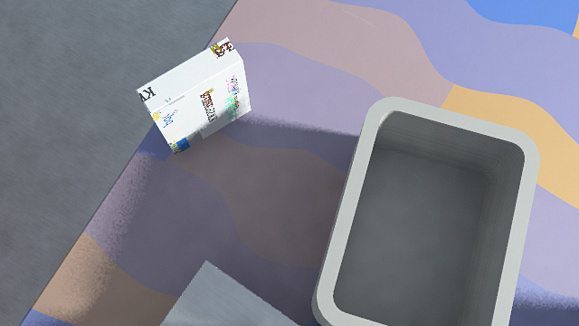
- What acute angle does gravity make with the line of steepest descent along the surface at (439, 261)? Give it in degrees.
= 90
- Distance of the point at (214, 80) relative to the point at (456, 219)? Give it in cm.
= 18
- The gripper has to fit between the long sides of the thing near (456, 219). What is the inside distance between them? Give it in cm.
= 8
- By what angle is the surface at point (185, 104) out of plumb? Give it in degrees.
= 0
